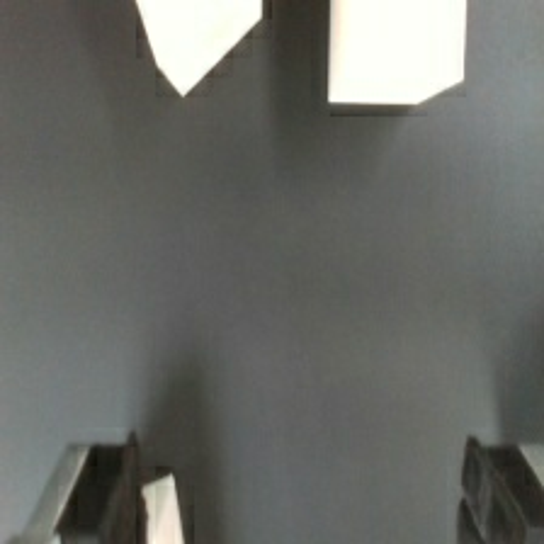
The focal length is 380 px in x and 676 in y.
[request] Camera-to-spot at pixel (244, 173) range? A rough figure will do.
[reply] Approximately 5 in.
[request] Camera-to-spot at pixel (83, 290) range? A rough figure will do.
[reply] Approximately 5 in.
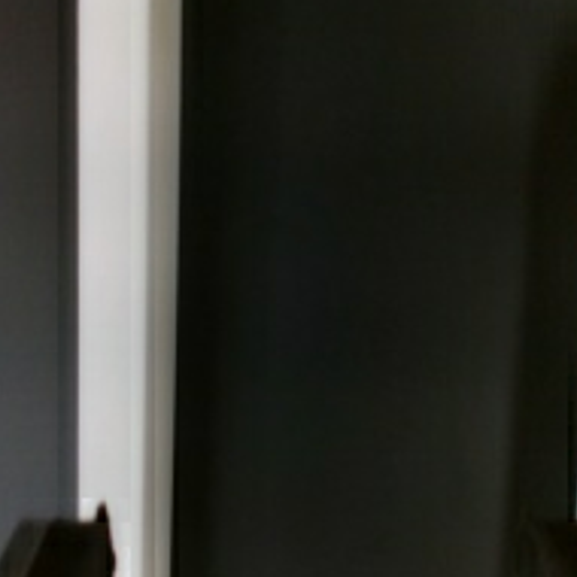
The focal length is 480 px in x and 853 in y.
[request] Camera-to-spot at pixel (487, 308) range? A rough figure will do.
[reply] Approximately 6 in.
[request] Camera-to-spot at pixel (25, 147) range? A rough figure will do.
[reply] Approximately 7 in.
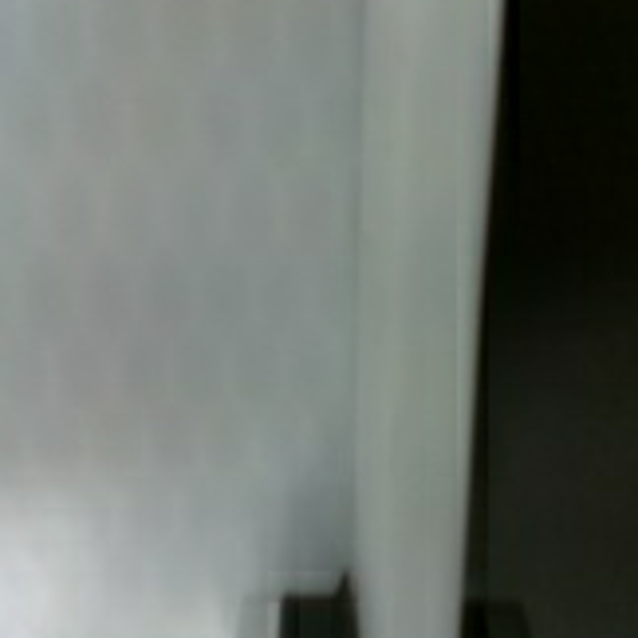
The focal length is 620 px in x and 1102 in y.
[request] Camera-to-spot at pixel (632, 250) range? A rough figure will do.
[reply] Approximately 3 in.
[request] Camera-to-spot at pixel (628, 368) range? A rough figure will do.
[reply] Approximately 3 in.
